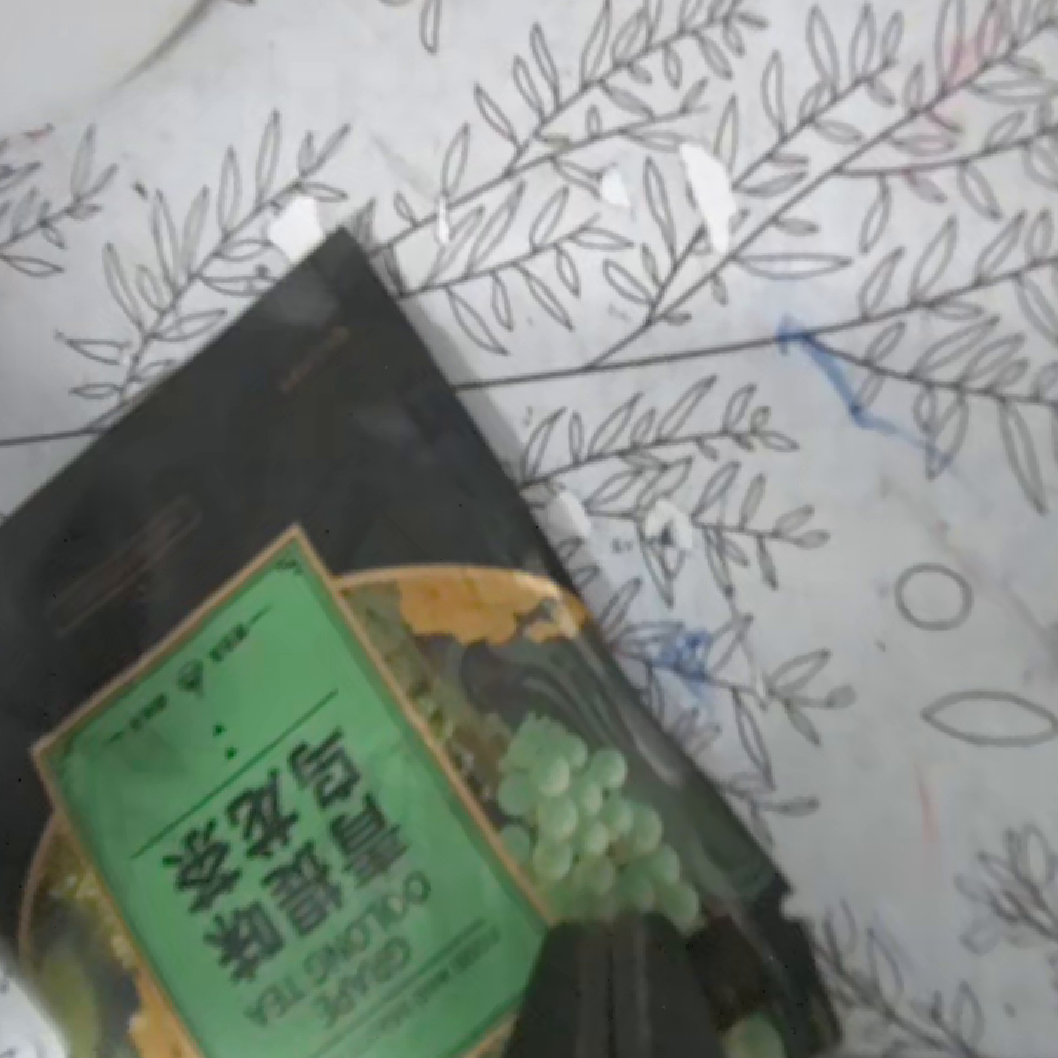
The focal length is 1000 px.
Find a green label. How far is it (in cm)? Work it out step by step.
Location: (338, 926)
Edge pixels: (144, 955), (445, 770)
Span in pixels = sqrt((445 - 144)^2 + (955 - 770)^2) = 353 px
Actual span ≈ 3.8 cm
Depth = focal length * actual span / span in pixels = 1000 * 3.8 / 353 = 10.8 cm
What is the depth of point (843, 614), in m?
0.10
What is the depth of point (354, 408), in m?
0.11
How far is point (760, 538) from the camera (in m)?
0.10
